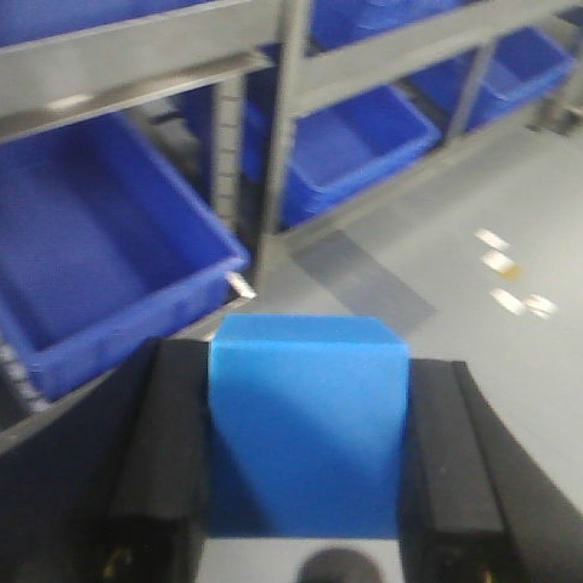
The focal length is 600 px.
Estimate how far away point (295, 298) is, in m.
1.345
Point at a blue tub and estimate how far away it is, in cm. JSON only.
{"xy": [530, 66], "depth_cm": 176.7}
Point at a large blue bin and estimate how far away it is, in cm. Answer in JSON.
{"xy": [92, 254], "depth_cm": 108.0}
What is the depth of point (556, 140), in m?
1.928
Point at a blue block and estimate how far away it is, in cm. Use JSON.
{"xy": [309, 389], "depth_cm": 10.2}
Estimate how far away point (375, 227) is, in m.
1.537
